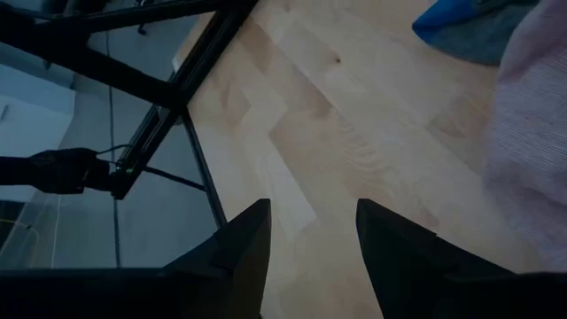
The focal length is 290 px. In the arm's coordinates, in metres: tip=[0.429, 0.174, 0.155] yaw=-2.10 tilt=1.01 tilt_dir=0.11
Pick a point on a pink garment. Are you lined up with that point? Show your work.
Pink garment: pixel (526, 151)
Where the gripper would land if lowered vertically: (441, 242)
Offset right in the picture ≈ 0.065 m
Offset up in the picture ≈ 0.054 m
Picture right, in the arm's axes = (cos(yaw), sin(yaw)) = (cos(-2.10), sin(-2.10)) = (-0.505, -0.863)
Picture up, in the arm's axes = (-sin(yaw), cos(yaw)) = (0.863, -0.505)
Move = offset right × picture right + offset up × picture up = 0.065 × (-0.505, -0.863) + 0.054 × (0.863, -0.505) = (0.014, -0.083) m
Target = tip + move = (0.429, 0.174) + (0.014, -0.083) = (0.443, 0.091) m
Length of the move = √(0.014² + (-0.083)²) = 0.084 m
Lined up (within 0.02 m)? 0.084 ≥ 0.02, so no
